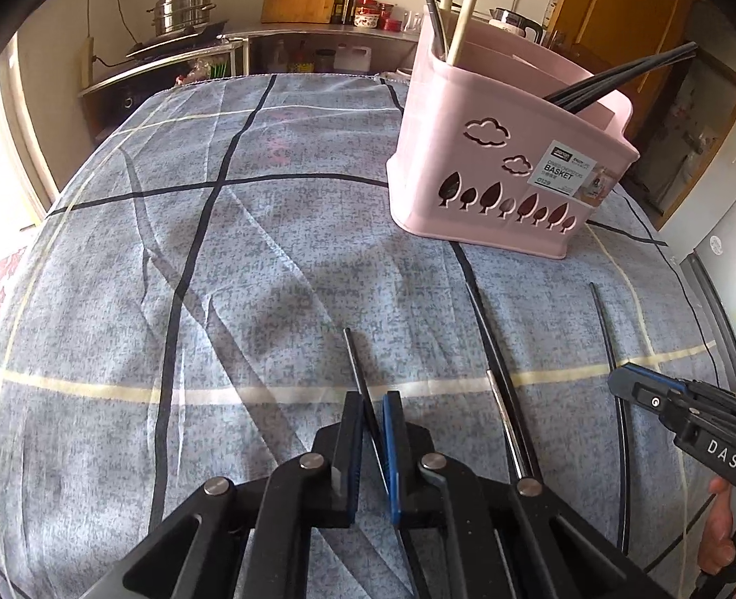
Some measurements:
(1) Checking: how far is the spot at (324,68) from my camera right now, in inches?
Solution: 43.1 inches
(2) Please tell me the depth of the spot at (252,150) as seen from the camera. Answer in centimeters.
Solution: 22.5 centimeters
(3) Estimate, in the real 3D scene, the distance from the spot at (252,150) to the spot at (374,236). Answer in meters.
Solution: 0.139 meters
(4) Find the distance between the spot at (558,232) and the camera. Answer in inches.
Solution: 7.6 inches
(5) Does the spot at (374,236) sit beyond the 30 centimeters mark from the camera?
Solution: no
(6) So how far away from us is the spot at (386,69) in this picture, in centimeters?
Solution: 118.8 centimeters
